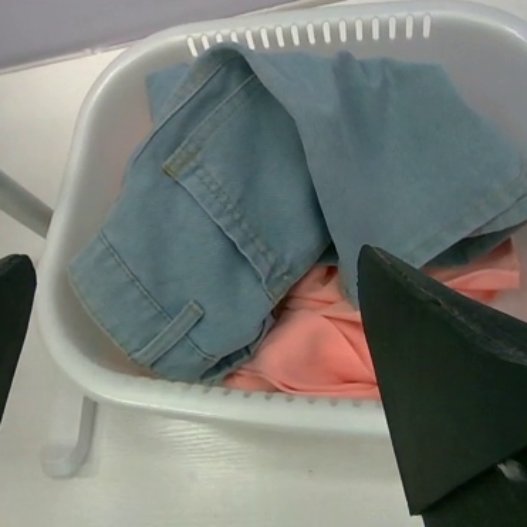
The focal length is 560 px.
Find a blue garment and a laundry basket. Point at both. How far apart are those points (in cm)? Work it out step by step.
Blue garment: at (277, 158), depth ≈ 37.2 cm
Laundry basket: at (502, 64), depth ≈ 37.7 cm
Difference in the image plane ≈ 16.6 cm
Depth difference = 37.7 − 37.2 = 0.5 cm
Total distance = √(difference in the image plane² + depth difference²) = √(16.6² + 0.5²) = 16.6 cm
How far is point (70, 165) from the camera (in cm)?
42.1
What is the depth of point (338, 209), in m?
0.35
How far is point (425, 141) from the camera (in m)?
0.36
